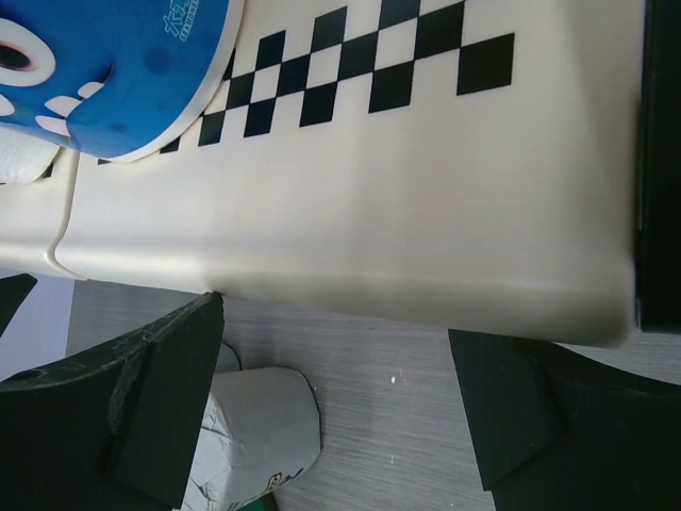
**Question:** How far do the fingertips need to slide left or right to match up with the grey roll? (in mm) Answer in JSON. Use signs: + is right.
**Answer:** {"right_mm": -59}

**Question:** How far forward, along the gripper's axis, is the grey roll from the tips of the jaws? (in mm) Answer in JSON.
**Answer:** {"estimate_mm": 9}

**Question:** How far would the fingers have to move in a straight line to touch the board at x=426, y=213? (in mm) Answer in JSON.
**Answer:** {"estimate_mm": 65}

